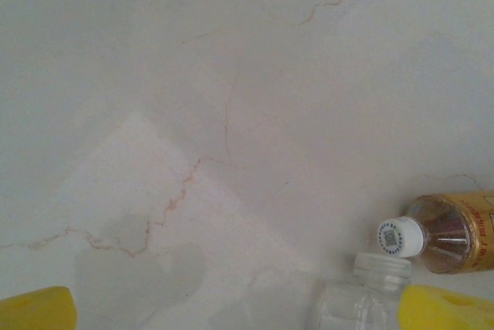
If the photo were rotated a quarter turn clockwise, would the barcode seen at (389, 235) end up nearer the top or bottom?
bottom
To drag the barcode toward the middle of the image, which side of it do you hold, right or left?
left
To push the gold-labelled bottle seen at (444, 229) off the nearer of the photo's left and right edges, which side of it do I poke, right or left?
left
If the gripper shifted slightly right, as seen from its camera, would its distance to the gold-labelled bottle seen at (444, 229) become larger or smaller?
smaller
